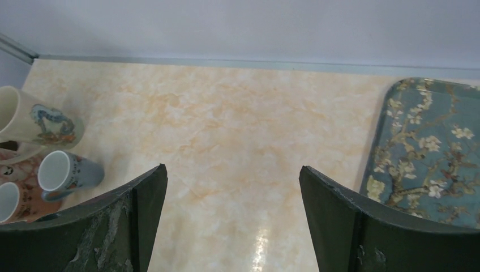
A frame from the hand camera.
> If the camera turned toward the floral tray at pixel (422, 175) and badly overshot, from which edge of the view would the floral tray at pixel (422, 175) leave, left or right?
Left
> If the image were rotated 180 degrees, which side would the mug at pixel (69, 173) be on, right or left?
Right
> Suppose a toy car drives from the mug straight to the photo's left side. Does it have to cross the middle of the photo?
No
